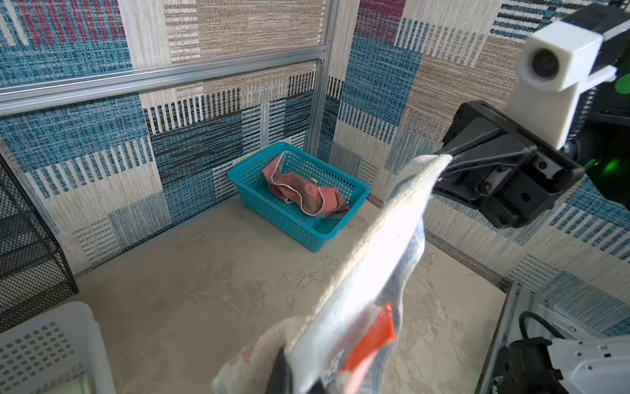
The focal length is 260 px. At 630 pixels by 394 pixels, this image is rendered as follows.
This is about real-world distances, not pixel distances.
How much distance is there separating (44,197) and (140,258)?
22.4 cm

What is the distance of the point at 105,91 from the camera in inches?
16.62

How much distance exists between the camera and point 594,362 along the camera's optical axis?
1.303 ft

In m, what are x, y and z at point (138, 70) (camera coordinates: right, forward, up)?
(-0.336, 0.463, 0.225)

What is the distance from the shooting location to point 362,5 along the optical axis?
707mm

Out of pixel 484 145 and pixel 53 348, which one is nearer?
pixel 484 145

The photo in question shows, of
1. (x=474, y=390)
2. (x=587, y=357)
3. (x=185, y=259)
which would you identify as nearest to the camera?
(x=587, y=357)

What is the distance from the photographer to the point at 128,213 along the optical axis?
606 millimetres

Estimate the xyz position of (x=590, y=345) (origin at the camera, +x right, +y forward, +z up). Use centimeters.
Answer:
(38.6, 41.2, -19.4)

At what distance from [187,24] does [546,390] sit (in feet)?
2.775

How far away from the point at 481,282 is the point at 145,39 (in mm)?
938

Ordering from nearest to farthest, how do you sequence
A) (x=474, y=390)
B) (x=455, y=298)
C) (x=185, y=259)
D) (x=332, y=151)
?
1. (x=474, y=390)
2. (x=185, y=259)
3. (x=455, y=298)
4. (x=332, y=151)

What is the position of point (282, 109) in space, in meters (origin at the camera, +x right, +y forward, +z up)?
(-0.110, 0.838, 0.269)

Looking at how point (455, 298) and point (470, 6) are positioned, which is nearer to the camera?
point (470, 6)

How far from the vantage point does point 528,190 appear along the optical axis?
0.754 feet

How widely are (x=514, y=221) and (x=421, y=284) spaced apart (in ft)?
1.664

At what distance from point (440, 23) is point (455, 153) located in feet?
1.802

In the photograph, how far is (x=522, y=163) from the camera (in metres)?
0.225

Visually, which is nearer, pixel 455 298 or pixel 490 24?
pixel 490 24

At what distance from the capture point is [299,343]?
84 mm

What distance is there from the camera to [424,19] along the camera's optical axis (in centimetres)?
63.3

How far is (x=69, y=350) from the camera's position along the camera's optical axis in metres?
0.440

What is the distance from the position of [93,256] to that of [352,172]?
0.793 meters
